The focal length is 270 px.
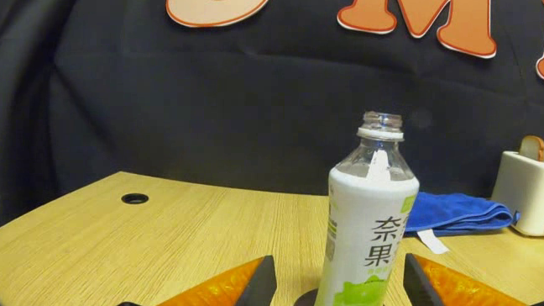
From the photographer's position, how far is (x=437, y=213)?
383 millimetres

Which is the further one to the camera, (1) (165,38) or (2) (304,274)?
(1) (165,38)

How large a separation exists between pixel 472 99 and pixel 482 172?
0.636 feet

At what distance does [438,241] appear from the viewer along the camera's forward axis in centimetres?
33.6

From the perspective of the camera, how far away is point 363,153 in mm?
145

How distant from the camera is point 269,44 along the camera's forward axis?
1.542 feet

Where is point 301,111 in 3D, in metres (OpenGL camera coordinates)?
(0.055, 0.089, -0.497)

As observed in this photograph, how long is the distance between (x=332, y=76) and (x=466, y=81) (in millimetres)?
279

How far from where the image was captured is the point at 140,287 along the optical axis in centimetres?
23.1

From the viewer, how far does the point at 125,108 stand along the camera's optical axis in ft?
1.852

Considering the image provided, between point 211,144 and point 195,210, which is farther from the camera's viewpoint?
point 211,144

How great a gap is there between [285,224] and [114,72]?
1.808 feet

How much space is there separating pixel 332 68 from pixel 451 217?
0.373m

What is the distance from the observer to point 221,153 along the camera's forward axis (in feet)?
1.805

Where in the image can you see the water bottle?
(365, 231)

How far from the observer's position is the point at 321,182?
533 mm

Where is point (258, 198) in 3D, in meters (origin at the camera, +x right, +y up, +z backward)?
(-0.027, -0.100, -0.513)

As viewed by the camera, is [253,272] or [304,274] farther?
[304,274]
